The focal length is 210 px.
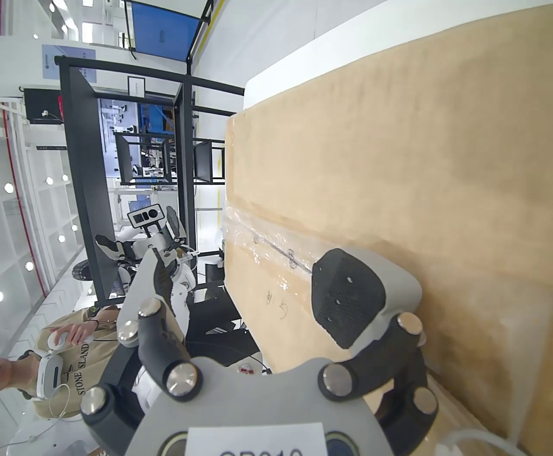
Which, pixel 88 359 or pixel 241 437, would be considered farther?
pixel 88 359

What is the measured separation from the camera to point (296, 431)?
52 mm

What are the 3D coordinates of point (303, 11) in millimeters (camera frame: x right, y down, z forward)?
(198, -1270, 1132)

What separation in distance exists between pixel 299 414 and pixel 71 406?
1.10 m

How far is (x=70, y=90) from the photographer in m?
0.55

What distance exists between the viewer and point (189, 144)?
0.72m

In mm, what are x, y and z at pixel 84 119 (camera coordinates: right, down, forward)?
(-616, -359, 657)

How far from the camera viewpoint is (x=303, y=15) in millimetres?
1140

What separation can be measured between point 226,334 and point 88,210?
0.70 metres

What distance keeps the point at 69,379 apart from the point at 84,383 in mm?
59

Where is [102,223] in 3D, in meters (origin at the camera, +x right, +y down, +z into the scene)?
(-0.637, -0.018, 0.786)

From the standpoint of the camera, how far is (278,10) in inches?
52.47

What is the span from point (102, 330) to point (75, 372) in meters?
0.16

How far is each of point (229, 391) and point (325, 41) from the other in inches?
16.77

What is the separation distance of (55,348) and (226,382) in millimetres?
1072

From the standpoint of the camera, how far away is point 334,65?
0.30m

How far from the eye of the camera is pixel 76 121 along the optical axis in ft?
1.97

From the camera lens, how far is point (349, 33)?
265 mm

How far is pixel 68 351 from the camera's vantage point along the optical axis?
75.8 centimetres

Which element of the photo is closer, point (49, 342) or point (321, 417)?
point (321, 417)
